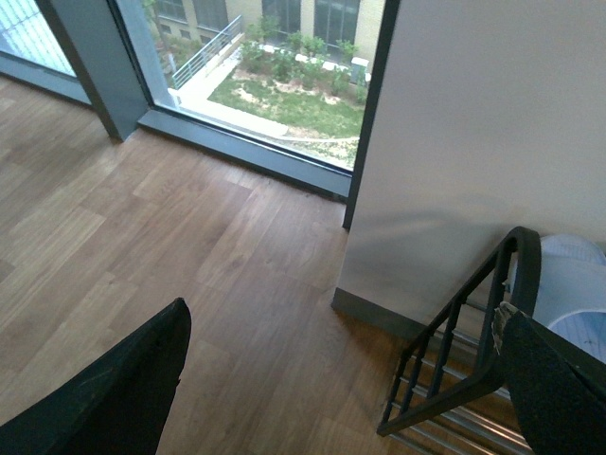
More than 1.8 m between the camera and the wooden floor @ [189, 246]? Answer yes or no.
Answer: No.
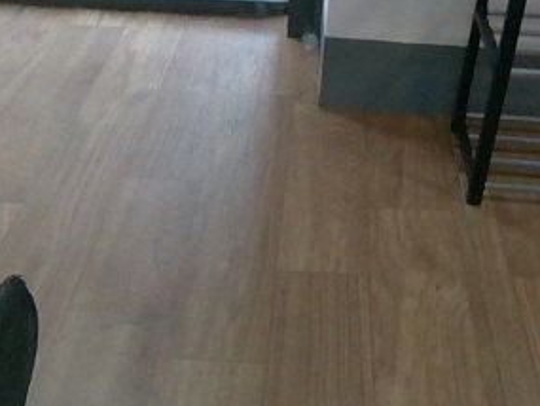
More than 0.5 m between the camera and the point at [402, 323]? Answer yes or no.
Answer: Yes.
